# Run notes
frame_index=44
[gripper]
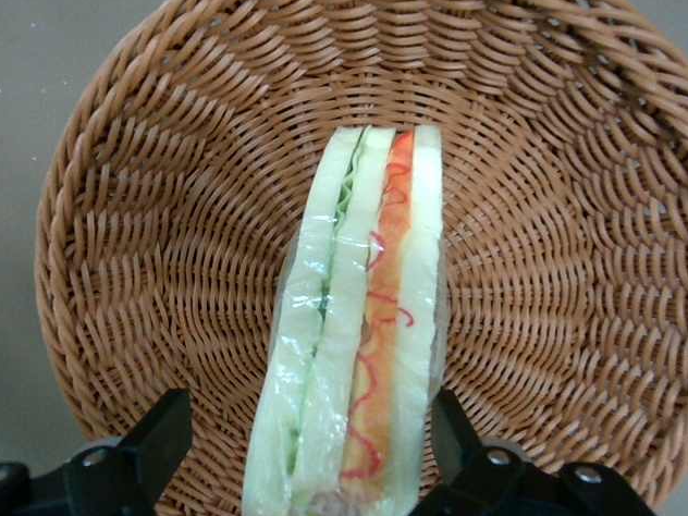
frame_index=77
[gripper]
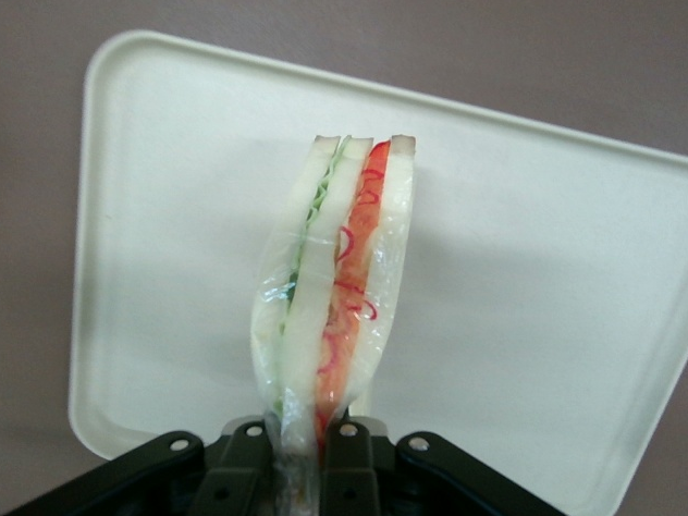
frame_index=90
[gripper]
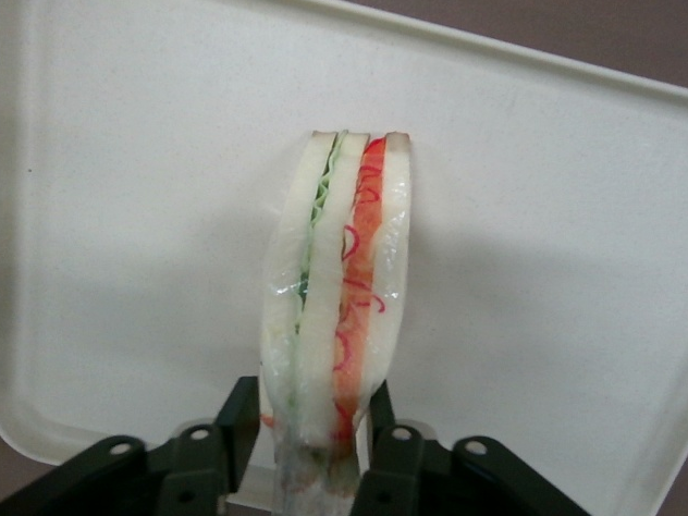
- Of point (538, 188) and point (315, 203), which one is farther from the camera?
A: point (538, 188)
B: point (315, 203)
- A
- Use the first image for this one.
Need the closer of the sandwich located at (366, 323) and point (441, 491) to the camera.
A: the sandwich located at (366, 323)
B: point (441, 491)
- B
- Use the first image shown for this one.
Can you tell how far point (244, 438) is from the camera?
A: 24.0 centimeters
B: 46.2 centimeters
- A
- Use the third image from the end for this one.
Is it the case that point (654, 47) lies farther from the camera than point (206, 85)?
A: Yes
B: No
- B
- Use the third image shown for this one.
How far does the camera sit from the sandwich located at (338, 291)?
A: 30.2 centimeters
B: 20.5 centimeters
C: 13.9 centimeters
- C
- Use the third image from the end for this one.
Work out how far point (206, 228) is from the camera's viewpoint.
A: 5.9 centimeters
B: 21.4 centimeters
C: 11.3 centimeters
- B
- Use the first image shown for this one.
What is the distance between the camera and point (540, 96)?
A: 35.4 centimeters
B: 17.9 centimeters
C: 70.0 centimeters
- B
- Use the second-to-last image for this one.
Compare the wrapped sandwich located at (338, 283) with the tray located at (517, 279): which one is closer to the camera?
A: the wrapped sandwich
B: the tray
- A
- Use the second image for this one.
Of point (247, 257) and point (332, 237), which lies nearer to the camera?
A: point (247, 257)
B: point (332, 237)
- B
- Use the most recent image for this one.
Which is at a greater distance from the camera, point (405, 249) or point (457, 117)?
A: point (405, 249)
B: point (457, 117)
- B
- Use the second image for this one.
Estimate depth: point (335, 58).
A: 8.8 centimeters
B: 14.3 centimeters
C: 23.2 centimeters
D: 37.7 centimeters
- C
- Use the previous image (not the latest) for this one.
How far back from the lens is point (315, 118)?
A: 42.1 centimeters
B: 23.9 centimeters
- B
